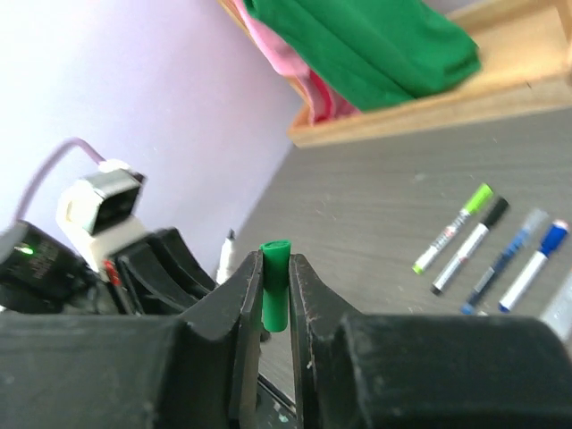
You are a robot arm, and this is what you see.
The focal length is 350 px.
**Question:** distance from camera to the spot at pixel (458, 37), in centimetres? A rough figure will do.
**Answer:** 55

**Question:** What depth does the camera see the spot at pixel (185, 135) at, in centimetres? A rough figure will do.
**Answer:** 82

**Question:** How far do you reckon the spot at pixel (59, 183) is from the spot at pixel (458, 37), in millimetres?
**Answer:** 766

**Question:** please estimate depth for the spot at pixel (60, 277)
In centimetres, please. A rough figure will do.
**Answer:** 29

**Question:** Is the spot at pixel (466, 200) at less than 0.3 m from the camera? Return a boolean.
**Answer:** false

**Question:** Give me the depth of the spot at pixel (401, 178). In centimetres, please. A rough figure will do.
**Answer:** 57

